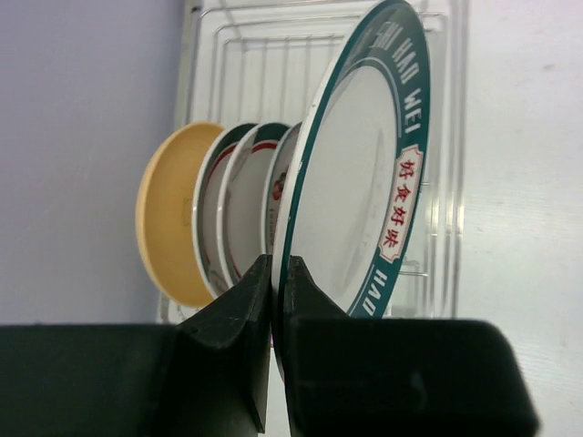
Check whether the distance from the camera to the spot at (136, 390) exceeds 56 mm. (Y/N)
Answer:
N
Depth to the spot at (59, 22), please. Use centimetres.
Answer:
34.3 cm
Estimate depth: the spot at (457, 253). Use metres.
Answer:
0.430 m
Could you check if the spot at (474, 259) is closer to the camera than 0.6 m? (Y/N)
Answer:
Y
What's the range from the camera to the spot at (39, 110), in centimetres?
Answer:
33.5 cm
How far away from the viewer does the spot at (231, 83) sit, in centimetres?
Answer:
50.5 cm
